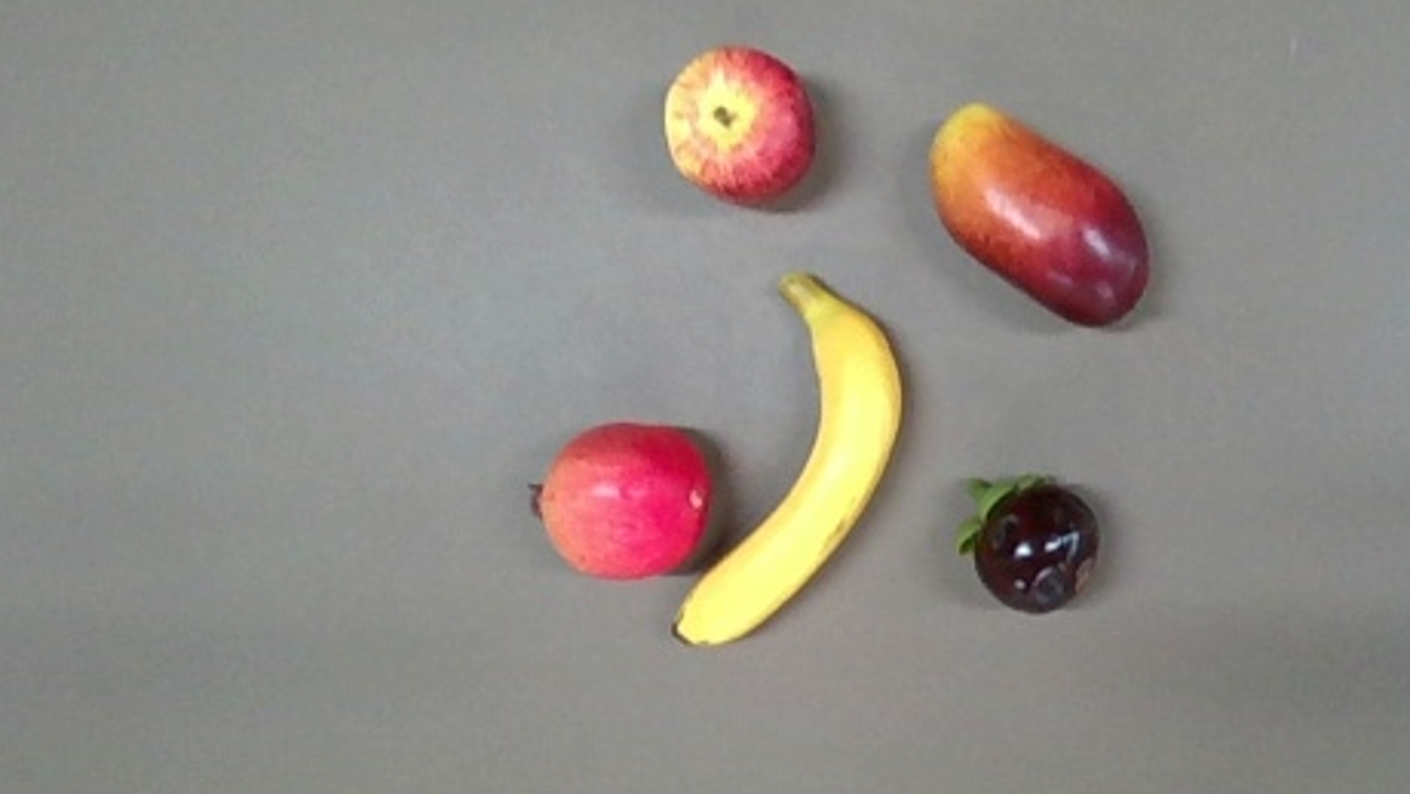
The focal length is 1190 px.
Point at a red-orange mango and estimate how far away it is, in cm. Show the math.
Location: (1037, 209)
Edge pixels: (933, 146), (1145, 288)
Span in pixels = √((1145 - 933)² + (288 - 146)²) = 255 px
Physical span ≈ 11.6 cm
Depth = focal length · physical span / span in pixels = 1190 · 11.6 / 255 = 54.1 cm
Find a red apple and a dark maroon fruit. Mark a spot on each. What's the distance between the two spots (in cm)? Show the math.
Red apple: pixel (740, 124), depth ≈ 53.6 cm
Dark maroon fruit: pixel (1031, 547), depth ≈ 53.7 cm
Offset across the image ≈ 23.2 cm
Depth offset = 53.7 - 53.6 = 0.1 cm
Total distance = √(offset across the image² + depth offset²) = √(23.2² + 0.1²) = 23.2 cm
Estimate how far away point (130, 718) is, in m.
0.66
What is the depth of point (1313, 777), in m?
0.58
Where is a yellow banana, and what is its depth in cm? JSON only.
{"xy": [816, 473], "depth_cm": 56.6}
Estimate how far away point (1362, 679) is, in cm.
57.2
